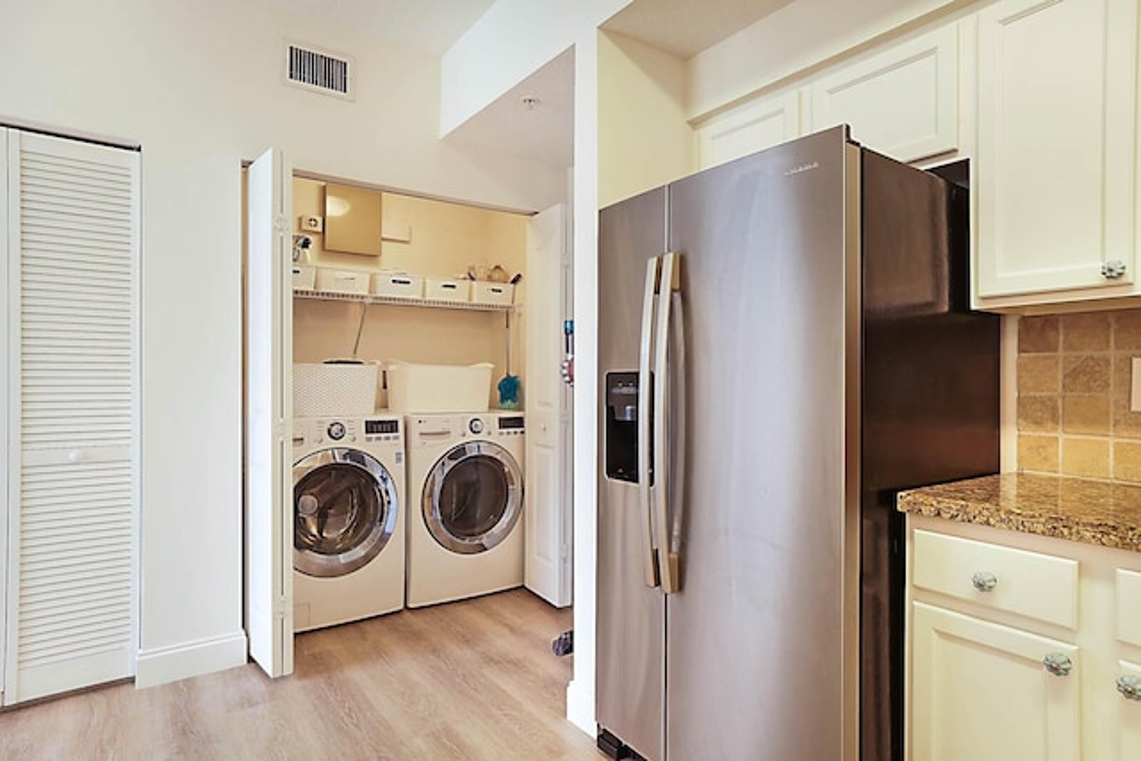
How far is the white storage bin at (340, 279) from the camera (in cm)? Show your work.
Edges: (317, 278), (370, 283)
True size ~ 26.6 cm
Size in pixels = sqrt((370 - 317)**2 + (283 - 278)**2) = 53 px
Focal length ~ 690 px
Distance from the camera = focal length * true size / size in pixels = 690 * 26.6 / 53 = 346.3 cm
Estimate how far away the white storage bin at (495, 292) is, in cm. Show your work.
Edges: (469, 292), (514, 295)
True size ~ 26.1 cm
Size in pixels = sqrt((514 - 469)**2 + (295 - 292)**2) = 45 px
Distance from the camera = focal length * true size / size in pixels = 690 * 26.1 / 45 = 400.2 cm
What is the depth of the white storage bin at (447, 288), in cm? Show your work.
Edges: (424, 288), (469, 291)
True size ~ 24.7 cm
Size in pixels = sqrt((469 - 424)**2 + (291 - 288)**2) = 45 px
Distance from the camera = focal length * true size / size in pixels = 690 * 24.7 / 45 = 378.7 cm
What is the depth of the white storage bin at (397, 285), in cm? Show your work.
Edges: (372, 284), (423, 288)
True size ~ 27.4 cm
Size in pixels = sqrt((423 - 372)**2 + (288 - 284)**2) = 51 px
Distance from the camera = focal length * true size / size in pixels = 690 * 27.4 / 51 = 370.7 cm
